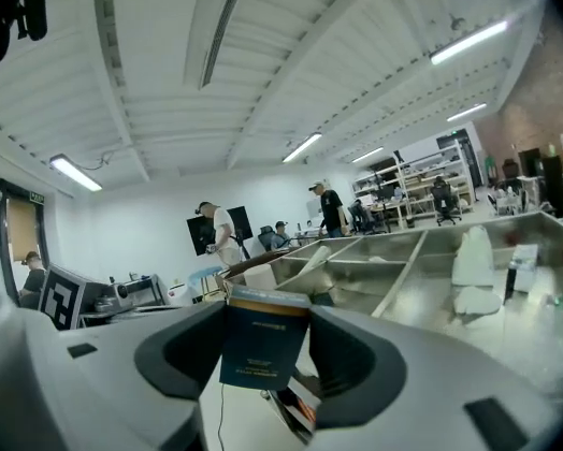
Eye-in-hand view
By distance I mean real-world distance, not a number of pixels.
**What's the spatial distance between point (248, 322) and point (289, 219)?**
409 cm

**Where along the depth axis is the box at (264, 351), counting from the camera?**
9 cm

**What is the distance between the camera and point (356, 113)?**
248 cm

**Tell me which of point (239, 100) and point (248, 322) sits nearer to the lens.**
point (248, 322)

